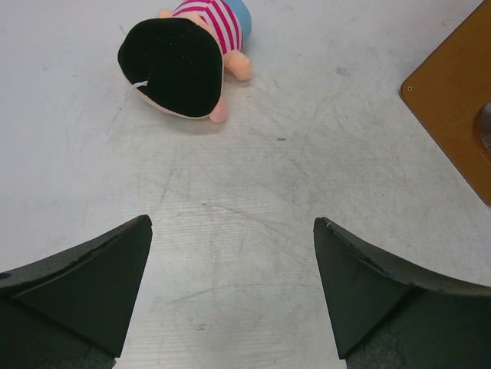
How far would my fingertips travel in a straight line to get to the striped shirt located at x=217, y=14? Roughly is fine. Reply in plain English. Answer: 269 mm in a straight line.
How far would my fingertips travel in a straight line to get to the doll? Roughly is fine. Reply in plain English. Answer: 207 mm in a straight line.
